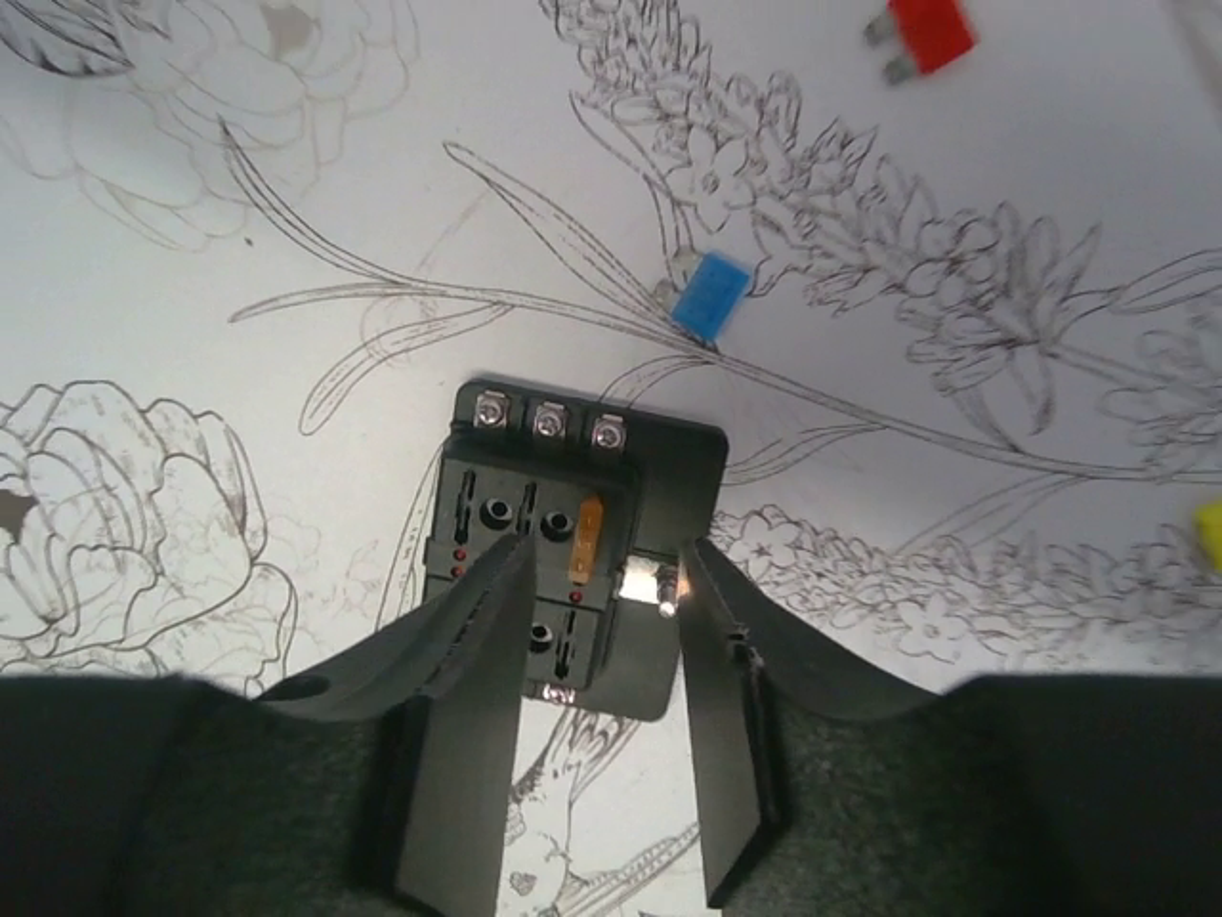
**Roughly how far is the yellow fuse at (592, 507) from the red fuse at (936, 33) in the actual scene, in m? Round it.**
0.13m

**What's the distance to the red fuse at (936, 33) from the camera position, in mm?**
165mm

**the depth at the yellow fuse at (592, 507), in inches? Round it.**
7in

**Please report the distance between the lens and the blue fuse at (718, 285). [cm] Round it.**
18cm

